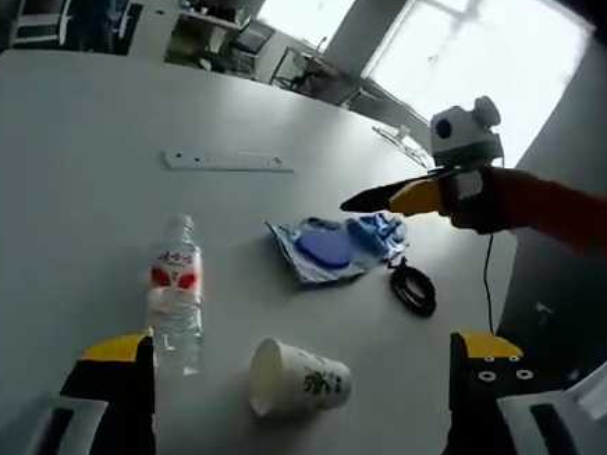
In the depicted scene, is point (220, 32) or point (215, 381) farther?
point (220, 32)

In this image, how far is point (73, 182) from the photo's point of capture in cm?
30.1

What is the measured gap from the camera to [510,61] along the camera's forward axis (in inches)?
68.46

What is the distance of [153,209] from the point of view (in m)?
0.35

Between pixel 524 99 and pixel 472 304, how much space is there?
86.29 inches

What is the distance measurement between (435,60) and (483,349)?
9.557ft

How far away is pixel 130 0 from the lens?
1.74 metres

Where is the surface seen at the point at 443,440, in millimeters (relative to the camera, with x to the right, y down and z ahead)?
(189, 294, 287)

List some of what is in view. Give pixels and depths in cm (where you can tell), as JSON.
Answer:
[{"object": "white power strip", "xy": [226, 162], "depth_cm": 52.8}, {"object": "black coiled cable", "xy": [412, 285]}, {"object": "blue-and-white packet", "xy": [322, 248], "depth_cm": 45.7}, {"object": "white round table", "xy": [29, 185]}, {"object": "paper cup", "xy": [298, 377], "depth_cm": 22.3}, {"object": "clear water bottle", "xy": [174, 291]}]

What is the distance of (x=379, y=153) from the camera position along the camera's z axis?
1.13 meters

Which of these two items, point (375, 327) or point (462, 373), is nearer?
point (462, 373)

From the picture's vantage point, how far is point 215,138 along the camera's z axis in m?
0.57

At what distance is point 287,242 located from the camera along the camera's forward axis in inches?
16.82

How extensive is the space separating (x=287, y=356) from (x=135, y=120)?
1.661ft

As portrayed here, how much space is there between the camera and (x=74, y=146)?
34.2 centimetres

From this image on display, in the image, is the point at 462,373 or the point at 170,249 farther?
the point at 170,249

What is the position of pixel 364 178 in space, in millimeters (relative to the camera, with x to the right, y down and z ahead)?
(175, -139, 825)

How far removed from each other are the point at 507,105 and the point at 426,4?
132.6 centimetres
